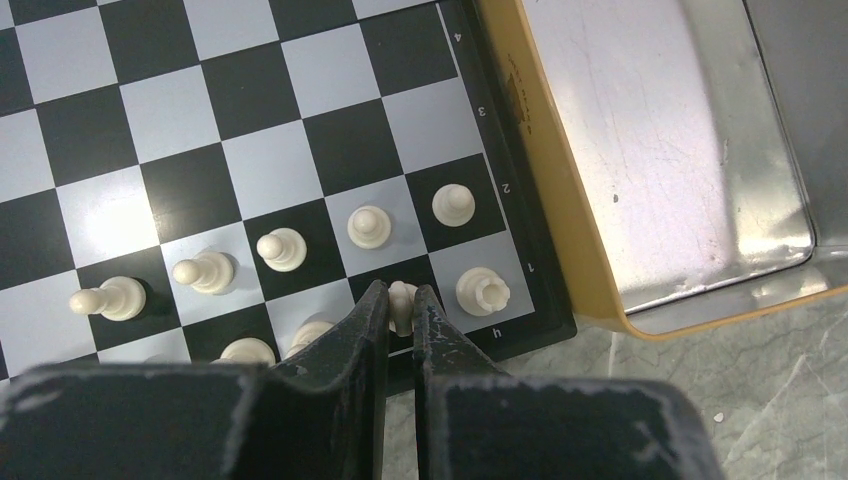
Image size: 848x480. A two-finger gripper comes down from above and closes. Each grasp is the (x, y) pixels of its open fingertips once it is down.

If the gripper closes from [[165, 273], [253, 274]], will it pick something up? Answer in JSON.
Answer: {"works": true}

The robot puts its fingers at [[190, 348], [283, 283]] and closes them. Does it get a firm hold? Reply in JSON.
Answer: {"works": false, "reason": "misses"}

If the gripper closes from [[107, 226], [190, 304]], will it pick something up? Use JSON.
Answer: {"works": false, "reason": "slips"}

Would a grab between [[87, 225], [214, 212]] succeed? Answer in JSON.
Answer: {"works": false, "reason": "misses"}

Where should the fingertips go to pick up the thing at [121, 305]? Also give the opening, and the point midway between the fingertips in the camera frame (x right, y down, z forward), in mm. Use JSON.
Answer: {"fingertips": [[116, 365], [125, 232]], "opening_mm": 47, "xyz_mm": [-107, 20, 152]}

